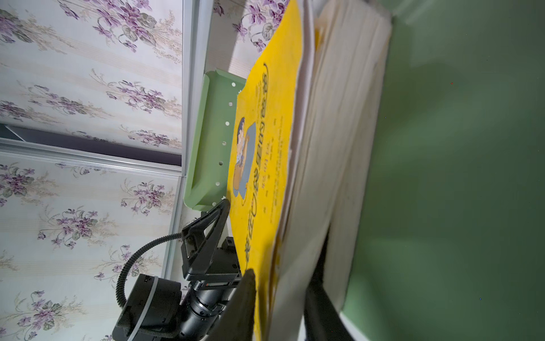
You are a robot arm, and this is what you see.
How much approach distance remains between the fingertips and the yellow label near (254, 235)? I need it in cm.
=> Close to 1.9 cm.
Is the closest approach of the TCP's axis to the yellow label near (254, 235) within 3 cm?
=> yes
